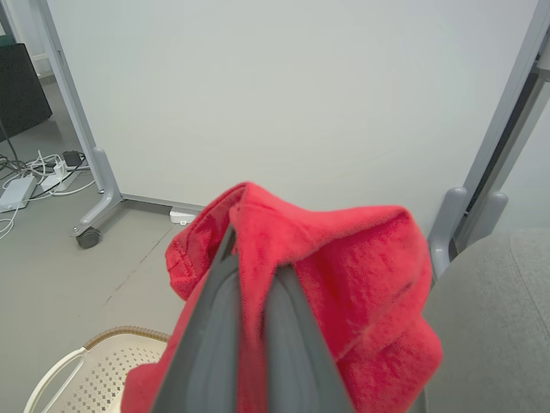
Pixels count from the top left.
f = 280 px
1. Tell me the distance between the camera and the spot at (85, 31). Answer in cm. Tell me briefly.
59.1 centimetres from the camera.
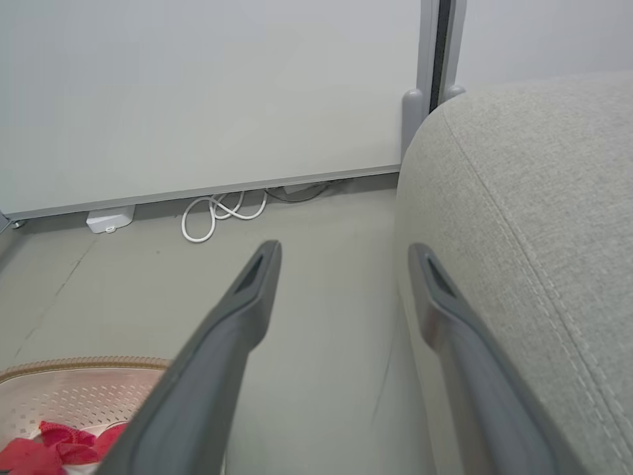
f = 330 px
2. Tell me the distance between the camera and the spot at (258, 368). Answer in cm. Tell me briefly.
49.6 centimetres from the camera.
